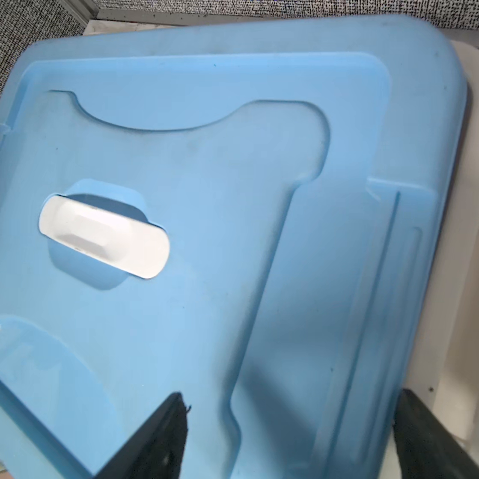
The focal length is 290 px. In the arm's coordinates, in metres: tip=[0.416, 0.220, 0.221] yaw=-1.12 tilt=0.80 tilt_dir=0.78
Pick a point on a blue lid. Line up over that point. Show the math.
Blue lid: at (270, 138)
Where the gripper would land: (288, 403)
Offset right in the image ≈ -0.006 m
Offset up in the image ≈ 0.102 m
Image right, in the arm's axes = (cos(yaw), sin(yaw)) = (cos(-1.12), sin(-1.12)) = (0.436, -0.900)
Image up, in the arm's axes = (-sin(yaw), cos(yaw)) = (0.900, 0.436)
Move = offset right × image right + offset up × image up = -0.006 × (0.436, -0.900) + 0.102 × (0.900, 0.436) = (0.089, 0.050) m
New position = tip + move = (0.416, 0.220) + (0.089, 0.050) = (0.505, 0.270) m
Distance to move = √(0.089² + 0.050²) = 0.102 m
Already lined up (within 0.02 m)? 0.102 ≥ 0.02, so no
